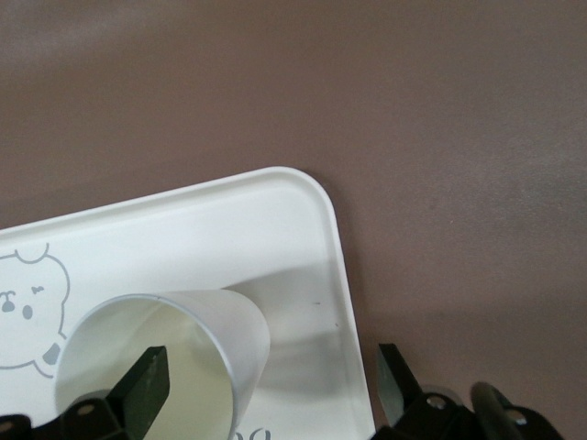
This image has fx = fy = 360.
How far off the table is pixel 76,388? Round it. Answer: ~8 centimeters.
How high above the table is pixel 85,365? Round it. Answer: ~7 centimeters.
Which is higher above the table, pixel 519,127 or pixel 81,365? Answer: Pixel 81,365.
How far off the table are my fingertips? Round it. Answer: ~4 centimeters.
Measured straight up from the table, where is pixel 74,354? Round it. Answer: ~8 centimeters.
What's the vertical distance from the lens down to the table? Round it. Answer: ~20 centimeters.
